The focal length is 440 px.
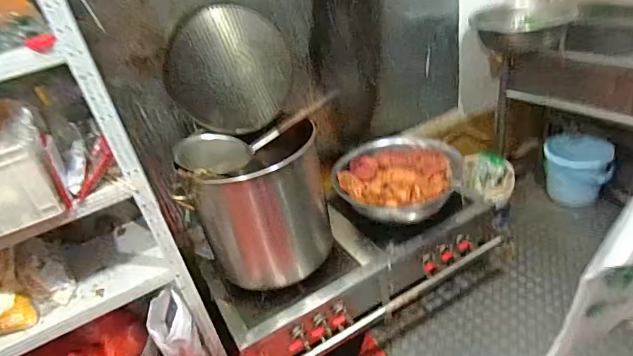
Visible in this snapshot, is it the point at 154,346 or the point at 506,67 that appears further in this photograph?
the point at 506,67

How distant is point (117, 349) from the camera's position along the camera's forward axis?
1568 mm

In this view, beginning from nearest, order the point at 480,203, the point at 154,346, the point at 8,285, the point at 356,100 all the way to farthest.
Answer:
1. the point at 8,285
2. the point at 154,346
3. the point at 480,203
4. the point at 356,100

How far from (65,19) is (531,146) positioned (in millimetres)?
2273

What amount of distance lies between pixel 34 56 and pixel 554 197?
2139 millimetres

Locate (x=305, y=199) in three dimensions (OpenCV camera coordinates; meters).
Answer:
(-0.038, 0.075, 1.550)

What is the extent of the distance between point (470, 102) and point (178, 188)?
58.29 inches

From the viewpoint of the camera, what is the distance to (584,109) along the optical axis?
1861 mm

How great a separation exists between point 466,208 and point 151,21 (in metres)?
1.365

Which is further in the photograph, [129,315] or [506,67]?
[506,67]

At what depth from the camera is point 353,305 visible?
157.3cm

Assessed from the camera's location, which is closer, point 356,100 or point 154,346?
point 154,346

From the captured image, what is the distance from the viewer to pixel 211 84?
1608 mm

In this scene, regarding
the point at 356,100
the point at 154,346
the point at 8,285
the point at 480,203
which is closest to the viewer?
the point at 8,285

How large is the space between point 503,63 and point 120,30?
1600 mm

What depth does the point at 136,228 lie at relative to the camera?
1630mm

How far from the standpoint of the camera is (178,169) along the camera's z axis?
4.664 feet

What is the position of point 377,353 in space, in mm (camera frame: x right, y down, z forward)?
(240, 694, 1724)

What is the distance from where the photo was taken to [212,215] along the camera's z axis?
59.13 inches

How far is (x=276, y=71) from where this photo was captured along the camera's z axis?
1627 millimetres

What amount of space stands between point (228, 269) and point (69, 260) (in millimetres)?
552

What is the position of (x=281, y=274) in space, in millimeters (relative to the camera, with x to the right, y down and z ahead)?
(-128, 354, 1601)

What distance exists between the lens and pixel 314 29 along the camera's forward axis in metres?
1.758
